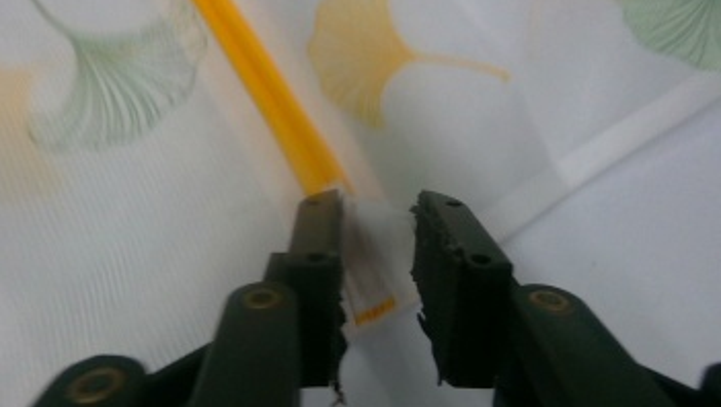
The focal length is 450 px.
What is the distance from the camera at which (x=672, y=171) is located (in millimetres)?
167

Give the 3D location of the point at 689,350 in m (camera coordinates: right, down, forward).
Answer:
(0.112, 0.050, 0.157)

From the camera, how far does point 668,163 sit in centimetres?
16.7

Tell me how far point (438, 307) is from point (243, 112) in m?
0.093

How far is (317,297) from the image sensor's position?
0.252ft

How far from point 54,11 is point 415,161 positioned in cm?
12.4

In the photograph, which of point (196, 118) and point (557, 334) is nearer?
point (557, 334)

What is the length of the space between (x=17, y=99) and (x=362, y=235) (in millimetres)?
115

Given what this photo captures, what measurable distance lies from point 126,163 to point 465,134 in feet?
0.363

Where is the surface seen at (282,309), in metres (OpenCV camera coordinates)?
(-0.012, 0.017, 0.069)

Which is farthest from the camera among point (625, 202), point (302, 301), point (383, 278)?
point (625, 202)

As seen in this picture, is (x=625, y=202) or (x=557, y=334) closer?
(x=557, y=334)

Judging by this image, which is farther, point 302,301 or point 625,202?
point 625,202

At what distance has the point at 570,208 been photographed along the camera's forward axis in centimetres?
15.7

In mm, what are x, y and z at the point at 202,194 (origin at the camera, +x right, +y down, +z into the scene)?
(-50, -3, 139)

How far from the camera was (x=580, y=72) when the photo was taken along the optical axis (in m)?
0.163

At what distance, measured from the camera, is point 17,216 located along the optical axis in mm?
127

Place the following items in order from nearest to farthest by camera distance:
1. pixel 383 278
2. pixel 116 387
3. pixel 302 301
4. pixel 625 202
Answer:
1. pixel 116 387
2. pixel 302 301
3. pixel 383 278
4. pixel 625 202

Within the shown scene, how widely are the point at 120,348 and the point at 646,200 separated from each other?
0.592 ft

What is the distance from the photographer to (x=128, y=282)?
5.14 inches

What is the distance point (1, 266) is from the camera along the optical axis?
125 millimetres

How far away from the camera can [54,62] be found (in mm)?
134
